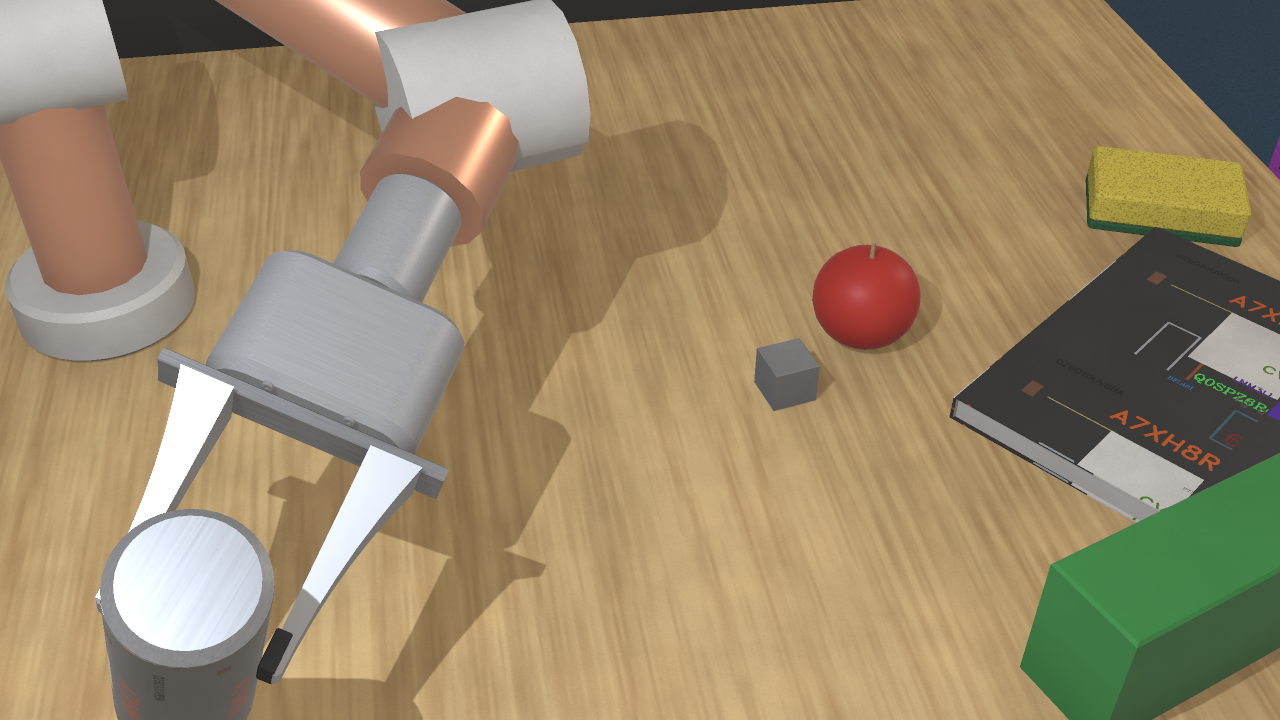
The segment joining the block @ column 786, row 374 and the can @ column 186, row 617 has a length of 38.8 centimeters.
The distance between the lens and the point at column 1243, row 607 is 57.4 centimeters.
By my estimate, the point at column 64, row 514 is 69.1 centimeters from the camera.
The z-distance from the camera to the can @ column 186, row 617 is 42.6 centimeters.
